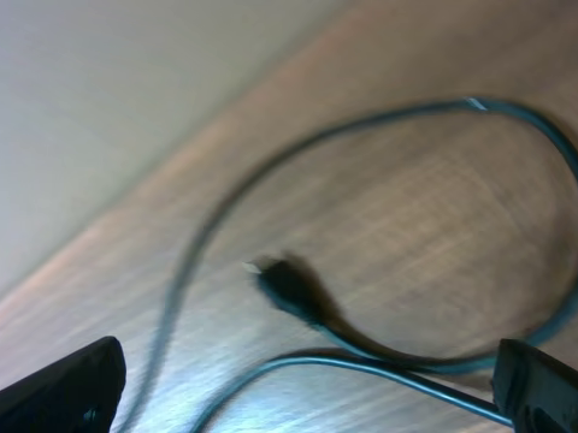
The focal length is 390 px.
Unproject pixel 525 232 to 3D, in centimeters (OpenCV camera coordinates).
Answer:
(10.1, 0.7, 15.9)

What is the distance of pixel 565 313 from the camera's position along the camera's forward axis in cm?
14.3

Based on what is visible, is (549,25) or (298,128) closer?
(549,25)

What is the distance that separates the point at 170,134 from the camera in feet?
1.002

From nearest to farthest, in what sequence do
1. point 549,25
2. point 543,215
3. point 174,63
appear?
point 543,215 → point 549,25 → point 174,63

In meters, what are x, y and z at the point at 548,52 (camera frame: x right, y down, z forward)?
(0.124, -0.079, 0.177)

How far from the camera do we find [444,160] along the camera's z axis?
0.188 metres

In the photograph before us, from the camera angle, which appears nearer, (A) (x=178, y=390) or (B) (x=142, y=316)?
(A) (x=178, y=390)

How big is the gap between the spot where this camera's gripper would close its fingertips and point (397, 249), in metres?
0.106

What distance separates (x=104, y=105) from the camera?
0.882 ft

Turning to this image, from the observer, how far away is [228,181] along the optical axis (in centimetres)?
26.6

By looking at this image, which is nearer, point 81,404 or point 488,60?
point 81,404

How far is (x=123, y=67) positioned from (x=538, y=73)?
0.777 feet

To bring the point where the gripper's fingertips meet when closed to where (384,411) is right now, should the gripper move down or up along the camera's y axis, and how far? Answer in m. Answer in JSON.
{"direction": "down", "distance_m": 0.051}

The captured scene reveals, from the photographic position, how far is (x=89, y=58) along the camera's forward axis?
0.241 meters

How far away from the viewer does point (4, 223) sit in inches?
12.75

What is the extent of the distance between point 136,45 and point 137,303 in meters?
0.169

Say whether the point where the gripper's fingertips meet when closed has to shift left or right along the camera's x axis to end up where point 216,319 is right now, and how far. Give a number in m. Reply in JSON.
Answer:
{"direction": "left", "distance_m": 0.049}

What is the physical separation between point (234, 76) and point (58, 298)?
230mm

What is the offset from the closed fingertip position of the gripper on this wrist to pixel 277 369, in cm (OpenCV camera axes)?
(-1.2, 4.5, 10.9)

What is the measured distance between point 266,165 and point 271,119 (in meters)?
0.034

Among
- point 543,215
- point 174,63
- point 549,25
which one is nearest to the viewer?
point 543,215

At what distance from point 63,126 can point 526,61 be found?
0.928 feet

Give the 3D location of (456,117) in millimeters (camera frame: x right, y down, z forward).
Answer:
(85, -50, 192)

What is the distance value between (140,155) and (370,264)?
0.209 meters

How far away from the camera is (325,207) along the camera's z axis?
0.218 meters

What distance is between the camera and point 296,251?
0.720ft
